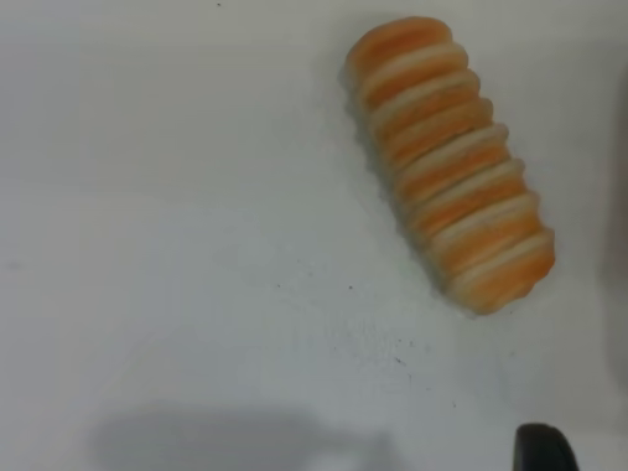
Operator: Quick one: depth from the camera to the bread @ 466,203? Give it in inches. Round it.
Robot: Around 12in.
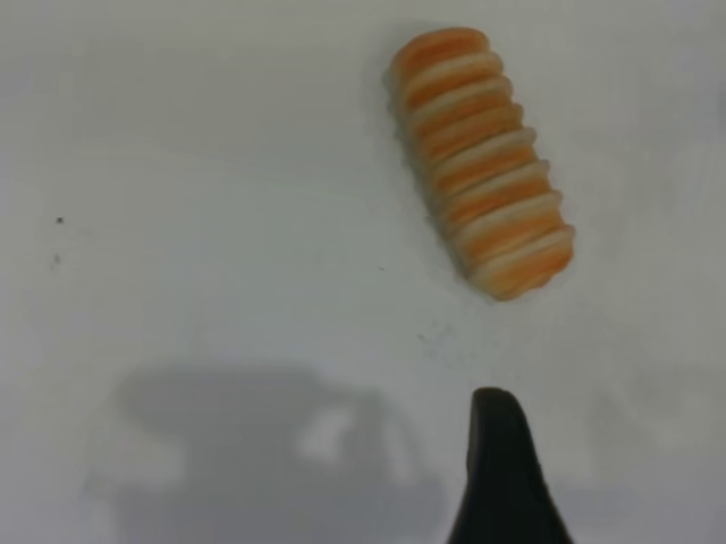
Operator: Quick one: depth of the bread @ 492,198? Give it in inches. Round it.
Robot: Around 12in.
